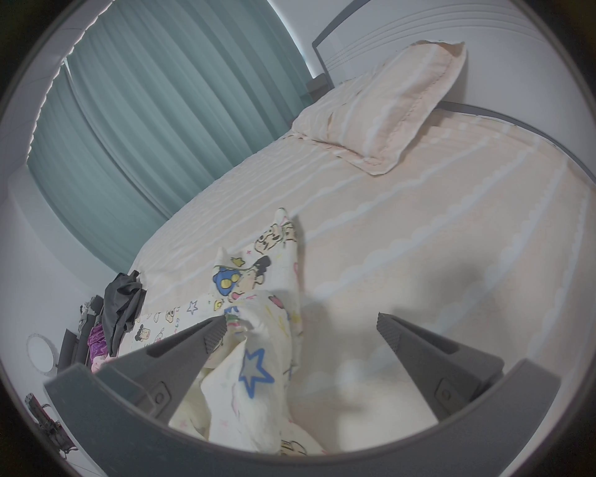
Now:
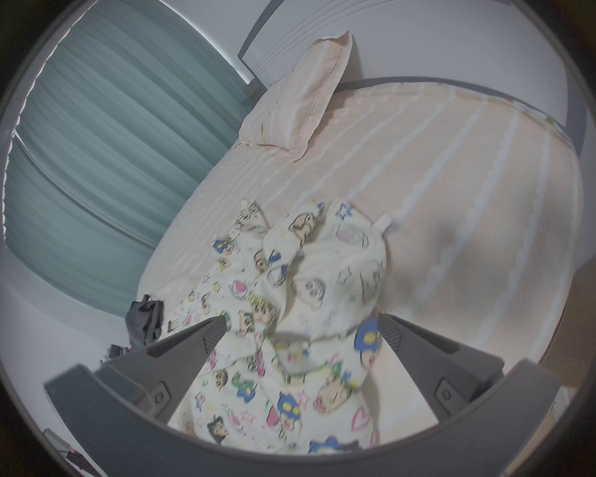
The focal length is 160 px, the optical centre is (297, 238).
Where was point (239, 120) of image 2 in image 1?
[295, 114]
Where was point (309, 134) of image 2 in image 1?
[401, 145]
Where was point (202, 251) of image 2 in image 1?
[204, 257]
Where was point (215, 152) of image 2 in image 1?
[260, 142]
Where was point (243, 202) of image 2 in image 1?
[279, 212]
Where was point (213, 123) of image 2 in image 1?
[266, 110]
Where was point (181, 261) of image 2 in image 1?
[179, 253]
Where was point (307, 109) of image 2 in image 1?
[403, 111]
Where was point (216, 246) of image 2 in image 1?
[216, 275]
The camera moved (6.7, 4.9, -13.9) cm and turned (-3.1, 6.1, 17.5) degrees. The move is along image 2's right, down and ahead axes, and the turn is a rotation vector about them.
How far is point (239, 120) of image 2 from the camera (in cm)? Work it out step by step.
In image 1: (295, 114)
Lens distortion: too large to triangulate
Estimated depth: about 119.0 cm
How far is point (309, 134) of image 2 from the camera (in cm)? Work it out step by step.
In image 1: (401, 145)
Lens distortion: too large to triangulate
Estimated depth: about 36.7 cm
